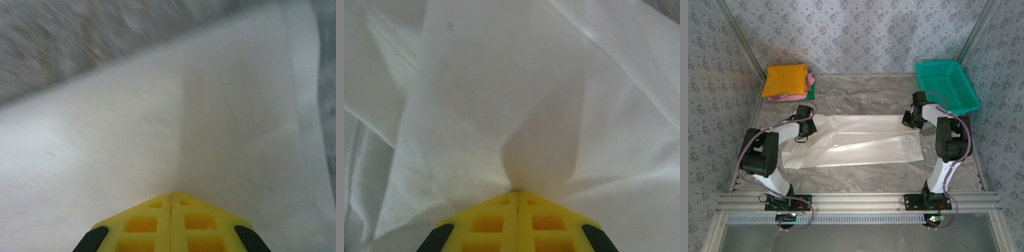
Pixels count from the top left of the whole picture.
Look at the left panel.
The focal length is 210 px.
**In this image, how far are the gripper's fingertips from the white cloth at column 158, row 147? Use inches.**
1in

